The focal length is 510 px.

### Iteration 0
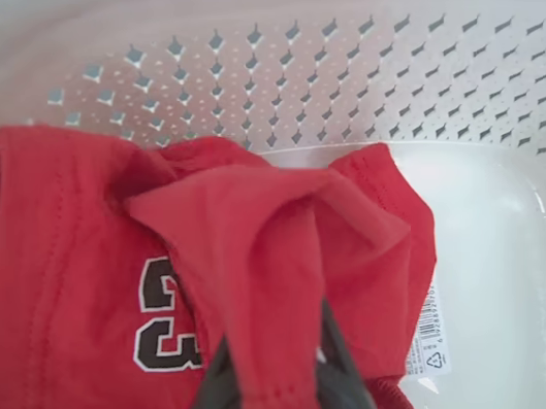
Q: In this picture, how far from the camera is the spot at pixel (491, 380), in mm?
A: 257 millimetres.
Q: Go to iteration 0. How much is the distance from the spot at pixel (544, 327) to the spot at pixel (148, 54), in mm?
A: 237 millimetres.

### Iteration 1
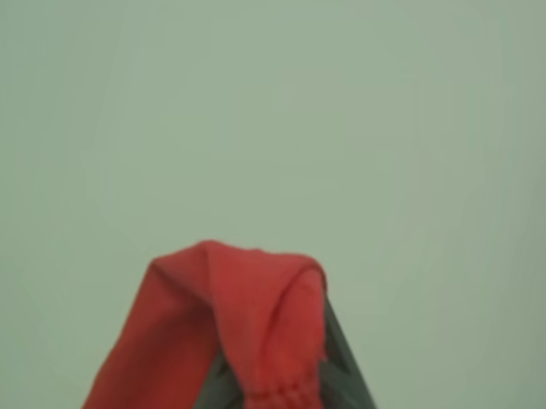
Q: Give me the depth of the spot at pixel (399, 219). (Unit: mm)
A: 685 millimetres.
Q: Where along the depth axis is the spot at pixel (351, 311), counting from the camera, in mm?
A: 658 millimetres.
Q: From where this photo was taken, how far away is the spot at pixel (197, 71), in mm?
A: 569 millimetres.
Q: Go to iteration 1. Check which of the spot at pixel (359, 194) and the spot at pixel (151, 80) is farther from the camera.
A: The spot at pixel (359, 194).
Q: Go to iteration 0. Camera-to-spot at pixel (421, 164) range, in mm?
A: 272 millimetres.
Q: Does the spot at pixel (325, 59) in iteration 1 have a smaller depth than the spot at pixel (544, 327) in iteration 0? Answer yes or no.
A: No.
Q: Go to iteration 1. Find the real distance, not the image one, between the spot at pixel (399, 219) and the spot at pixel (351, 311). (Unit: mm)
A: 142 millimetres.
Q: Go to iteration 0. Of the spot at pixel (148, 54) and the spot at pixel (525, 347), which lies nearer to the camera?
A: The spot at pixel (148, 54).
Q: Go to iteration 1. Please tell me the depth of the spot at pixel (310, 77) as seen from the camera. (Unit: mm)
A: 621 millimetres.
